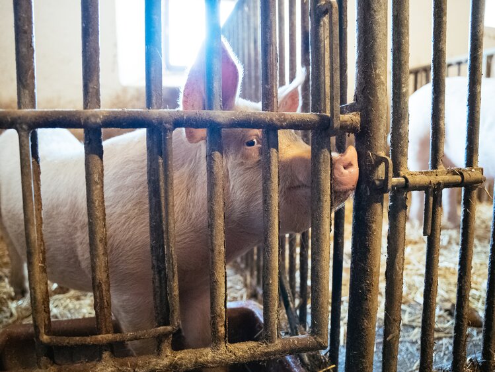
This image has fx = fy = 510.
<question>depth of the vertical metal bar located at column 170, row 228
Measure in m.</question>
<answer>0.759 m</answer>
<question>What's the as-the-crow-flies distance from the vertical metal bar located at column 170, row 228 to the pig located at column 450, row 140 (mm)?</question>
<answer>1811 mm</answer>
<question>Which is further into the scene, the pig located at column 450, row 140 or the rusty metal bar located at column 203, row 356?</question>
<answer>The pig</answer>
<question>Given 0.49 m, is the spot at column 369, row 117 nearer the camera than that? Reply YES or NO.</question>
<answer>NO</answer>
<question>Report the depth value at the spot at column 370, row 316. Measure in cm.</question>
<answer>86.8 cm</answer>
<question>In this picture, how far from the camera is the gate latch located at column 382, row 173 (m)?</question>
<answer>0.826 m</answer>
